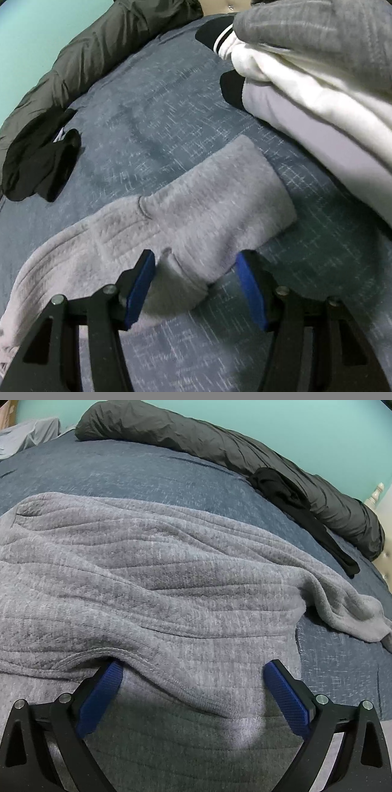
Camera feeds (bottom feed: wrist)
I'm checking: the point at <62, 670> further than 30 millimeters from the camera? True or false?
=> True.
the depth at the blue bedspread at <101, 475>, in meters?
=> Estimated at 0.248 meters.
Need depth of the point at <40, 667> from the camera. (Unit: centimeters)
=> Its depth is about 7.3 centimeters.
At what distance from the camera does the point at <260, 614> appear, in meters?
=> I'd say 0.136 meters.
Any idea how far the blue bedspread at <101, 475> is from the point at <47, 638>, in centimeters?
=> I'd say 30.3 centimeters.
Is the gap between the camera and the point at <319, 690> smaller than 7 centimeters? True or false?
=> False.
